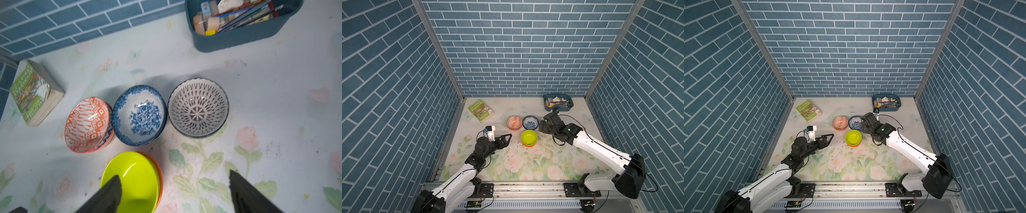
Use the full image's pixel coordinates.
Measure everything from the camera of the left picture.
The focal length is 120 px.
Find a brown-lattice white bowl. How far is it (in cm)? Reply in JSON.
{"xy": [198, 107], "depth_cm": 27.8}
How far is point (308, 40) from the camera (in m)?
0.296
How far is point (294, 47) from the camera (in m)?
0.298
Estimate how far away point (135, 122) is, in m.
0.288
